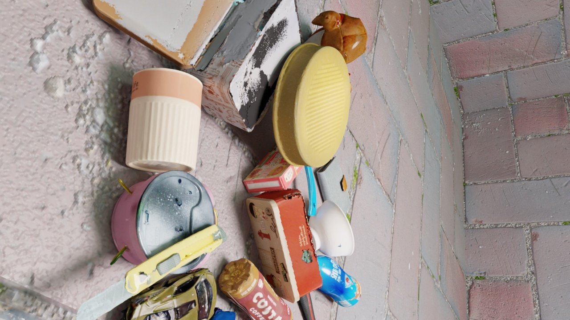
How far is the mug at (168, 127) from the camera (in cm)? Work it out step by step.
Endpoints: (164, 68), (164, 172)
Physical size: about 12.7 cm
Size in pixels = 172 - 68 = 104 px
Focal length: about 410 px
Depth = focal length * physical size / size in pixels = 410 * 12.7 / 104 = 50.1 cm
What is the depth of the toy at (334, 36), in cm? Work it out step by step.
Endpoints: (311, 22), (367, 39)
Physical size: about 12.6 cm
Size in pixels = sqrt((367 - 311)^2 + (39 - 22)^2) = 59 px
Depth = focal length * physical size / size in pixels = 410 * 12.6 / 59 = 87.6 cm
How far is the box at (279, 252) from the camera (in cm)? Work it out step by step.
Endpoints: (271, 191), (298, 300)
Physical size: about 18.3 cm
Size in pixels = sqrt((298 - 271)^2 + (300 - 191)^2) = 112 px
Depth = focal length * physical size / size in pixels = 410 * 18.3 / 112 = 67.0 cm
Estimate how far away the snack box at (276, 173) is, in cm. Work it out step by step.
Endpoints: (281, 154), (248, 192)
Physical size: about 8.7 cm
Size in pixels = sqrt((281 - 248)^2 + (192 - 154)^2) = 50 px
Depth = focal length * physical size / size in pixels = 410 * 8.7 / 50 = 71.3 cm
